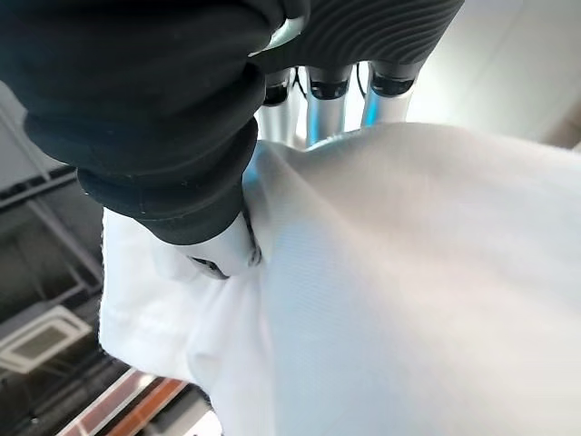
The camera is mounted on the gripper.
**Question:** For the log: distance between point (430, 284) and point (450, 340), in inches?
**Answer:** 0.6 in

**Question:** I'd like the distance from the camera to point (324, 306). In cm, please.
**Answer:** 7.8 cm

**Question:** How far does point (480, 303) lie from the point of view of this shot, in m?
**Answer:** 0.078 m

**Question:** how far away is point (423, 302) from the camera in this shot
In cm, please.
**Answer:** 7.7 cm

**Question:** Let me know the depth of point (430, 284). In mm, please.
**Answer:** 80 mm

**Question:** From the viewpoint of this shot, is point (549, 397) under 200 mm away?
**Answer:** yes

